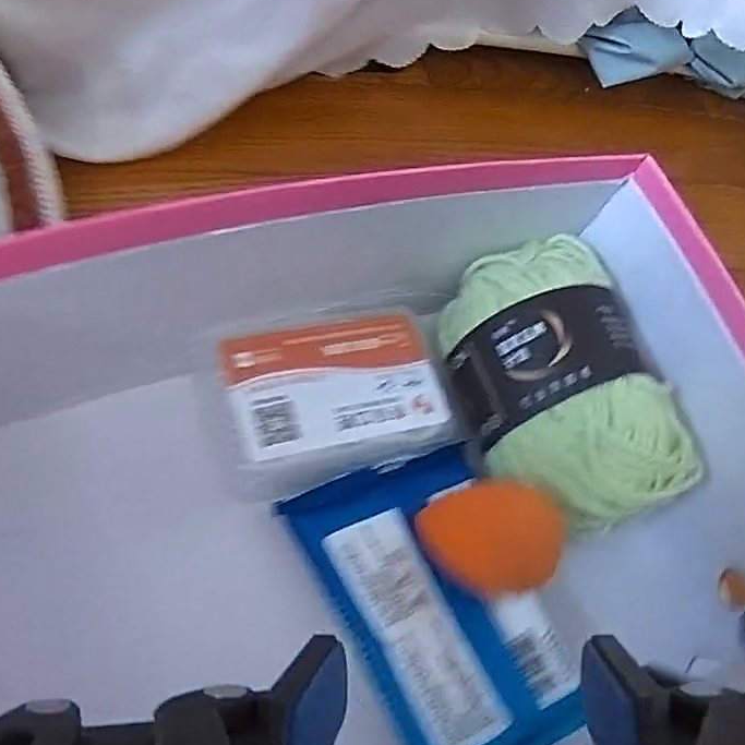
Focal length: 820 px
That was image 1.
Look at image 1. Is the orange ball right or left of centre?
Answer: Right.
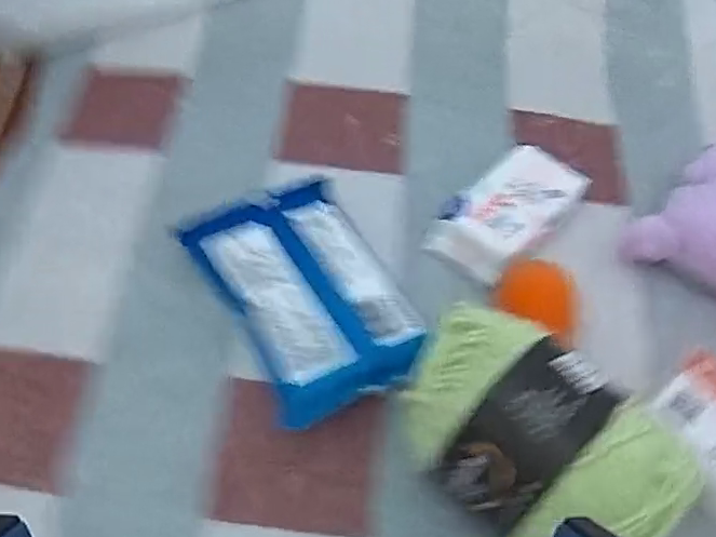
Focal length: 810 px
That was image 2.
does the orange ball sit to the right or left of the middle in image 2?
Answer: Right.
